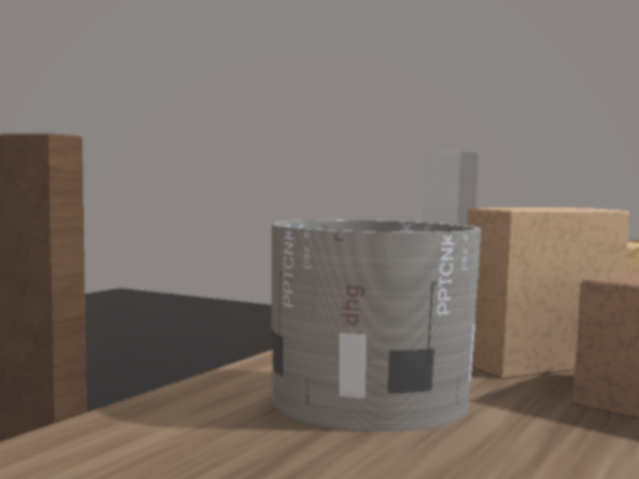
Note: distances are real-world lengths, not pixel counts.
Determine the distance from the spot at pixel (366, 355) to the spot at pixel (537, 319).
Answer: Around 11.4 centimetres
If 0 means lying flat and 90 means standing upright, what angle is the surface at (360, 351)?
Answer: Around 89°
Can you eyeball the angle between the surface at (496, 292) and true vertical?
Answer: Around 0°
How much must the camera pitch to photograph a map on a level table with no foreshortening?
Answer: Around 86°
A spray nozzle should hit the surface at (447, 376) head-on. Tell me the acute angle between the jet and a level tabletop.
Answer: Around 2°
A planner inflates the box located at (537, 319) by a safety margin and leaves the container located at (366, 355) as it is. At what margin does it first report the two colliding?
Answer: Around 3.2 centimetres
